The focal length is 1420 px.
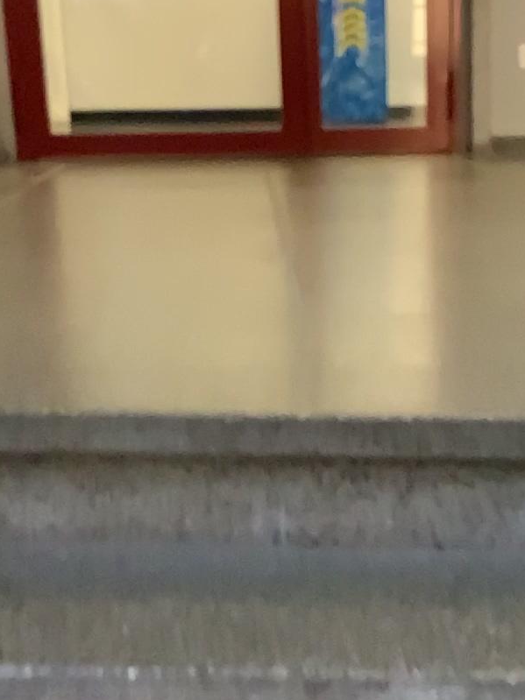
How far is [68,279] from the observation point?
2.46 metres

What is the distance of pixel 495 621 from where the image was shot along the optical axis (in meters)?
1.42

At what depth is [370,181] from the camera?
13.7 ft

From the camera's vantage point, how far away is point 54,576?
1586mm

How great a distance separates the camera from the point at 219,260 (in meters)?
2.68

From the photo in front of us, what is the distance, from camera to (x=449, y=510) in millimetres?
1634

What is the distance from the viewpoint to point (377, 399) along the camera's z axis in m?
1.61

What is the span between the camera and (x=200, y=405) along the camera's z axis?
161cm

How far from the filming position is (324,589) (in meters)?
1.51
